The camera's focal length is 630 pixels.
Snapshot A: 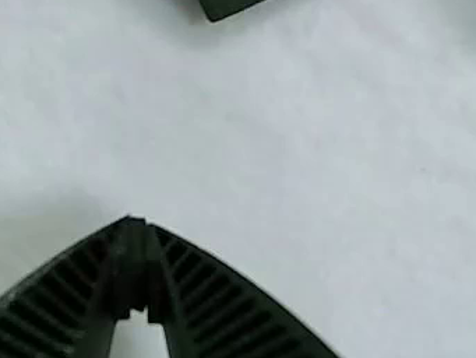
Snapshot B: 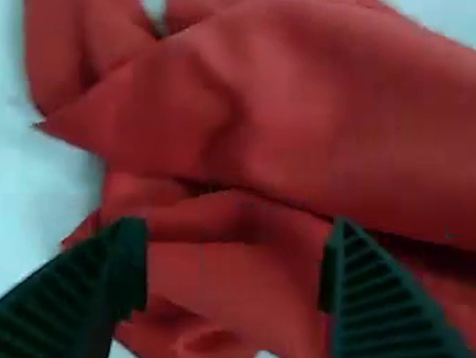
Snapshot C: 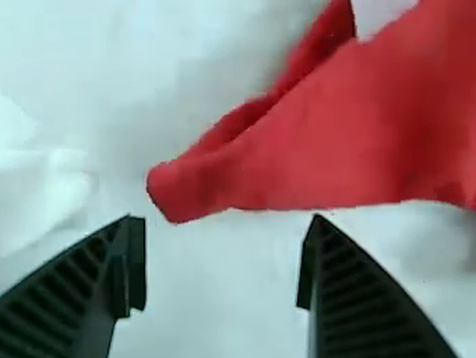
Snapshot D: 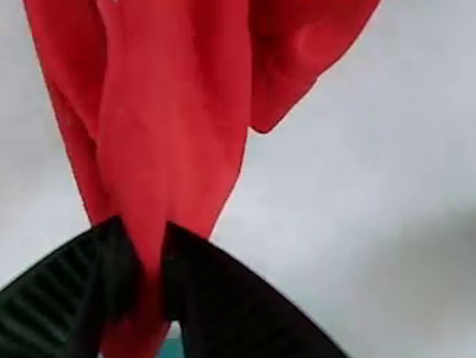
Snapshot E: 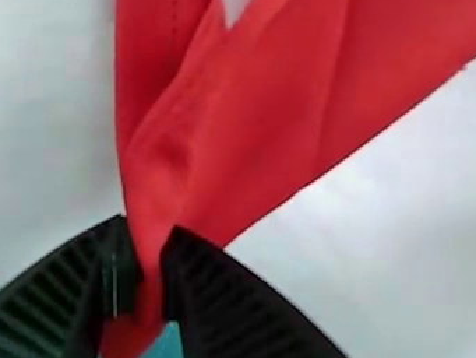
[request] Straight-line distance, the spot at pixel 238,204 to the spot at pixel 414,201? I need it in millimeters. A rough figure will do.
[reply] 53
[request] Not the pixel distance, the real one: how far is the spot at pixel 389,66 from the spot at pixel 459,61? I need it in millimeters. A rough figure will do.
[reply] 16
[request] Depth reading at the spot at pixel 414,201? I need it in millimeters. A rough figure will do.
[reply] 176
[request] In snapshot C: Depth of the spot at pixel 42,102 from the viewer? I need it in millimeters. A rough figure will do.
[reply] 173
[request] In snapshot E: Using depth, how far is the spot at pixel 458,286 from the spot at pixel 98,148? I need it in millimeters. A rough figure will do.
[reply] 112
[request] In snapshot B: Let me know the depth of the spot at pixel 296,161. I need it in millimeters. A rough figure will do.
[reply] 237
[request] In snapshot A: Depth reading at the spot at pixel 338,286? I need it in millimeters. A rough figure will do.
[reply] 143
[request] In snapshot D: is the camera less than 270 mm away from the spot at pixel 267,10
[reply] yes
